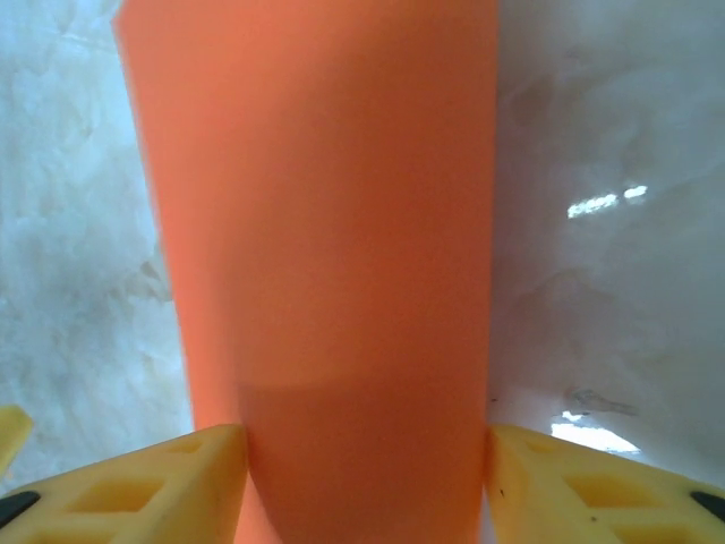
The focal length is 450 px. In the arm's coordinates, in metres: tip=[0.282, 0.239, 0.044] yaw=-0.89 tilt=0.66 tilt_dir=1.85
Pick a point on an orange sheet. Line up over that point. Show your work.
Orange sheet: pixel (318, 130)
Going straight down, the gripper lands at: (366, 445)
Gap right in the image: about -0.005 m
Gap up in the image: about 0.062 m
Image right, in the arm's axes = (cos(yaw), sin(yaw)) = (cos(-0.89), sin(-0.89)) = (0.629, -0.777)
Image up, in the arm's axes = (-sin(yaw), cos(yaw)) = (0.777, 0.629)
Move = gap right * image right + gap up * image up = -0.005 * (0.629, -0.777) + 0.062 * (0.777, 0.629) = (0.045, 0.043) m
Goal = tip + move = (0.282, 0.239) + (0.045, 0.043) = (0.327, 0.282) m
Length of the move = sqrt(0.045^2 + 0.043^2) = 0.062 m
Lined up before the move (within 0.02 m)? 0.062 >= 0.02, so no
